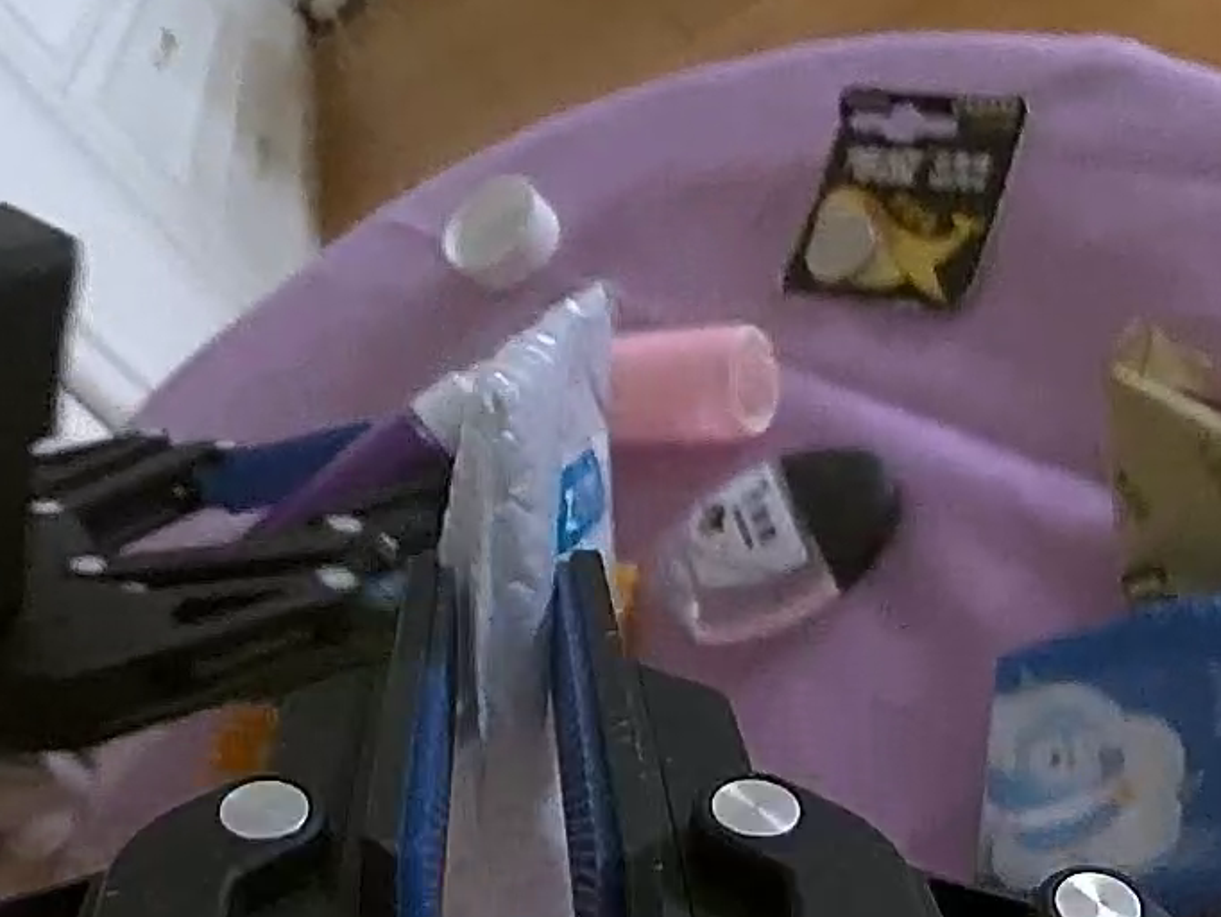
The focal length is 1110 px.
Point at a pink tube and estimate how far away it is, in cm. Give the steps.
Location: (683, 387)
Edges: (689, 329), (696, 445)
Apparent size = √((696 - 689)² + (445 - 329)²) = 116 px
Real size ≈ 2.9 cm
Depth = focal length · real size / apparent size = 1110 · 2.9 / 116 = 27.8 cm
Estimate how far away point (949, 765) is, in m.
0.19
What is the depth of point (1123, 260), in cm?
22.9
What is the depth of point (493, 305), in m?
0.37
